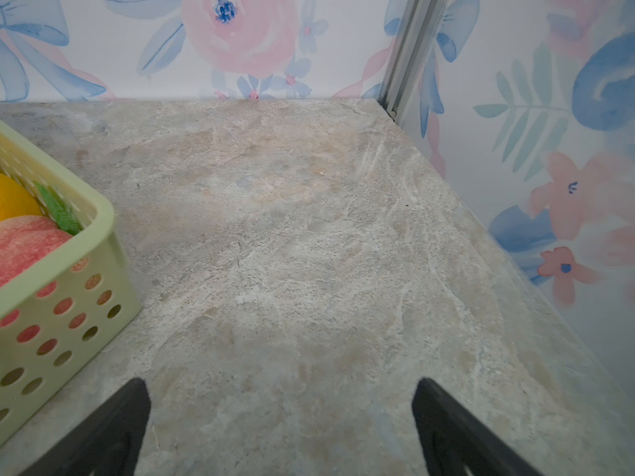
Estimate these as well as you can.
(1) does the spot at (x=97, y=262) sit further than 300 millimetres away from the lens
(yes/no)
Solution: no
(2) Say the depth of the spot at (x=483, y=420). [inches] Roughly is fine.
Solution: approx. 7 inches
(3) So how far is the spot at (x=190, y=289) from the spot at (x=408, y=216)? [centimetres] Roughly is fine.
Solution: approx. 22 centimetres
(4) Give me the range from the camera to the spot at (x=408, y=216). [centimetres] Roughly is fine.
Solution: approx. 30 centimetres
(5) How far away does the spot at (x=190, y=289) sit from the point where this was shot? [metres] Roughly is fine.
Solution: approx. 0.19 metres
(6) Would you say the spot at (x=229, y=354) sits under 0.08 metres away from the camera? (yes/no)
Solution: no
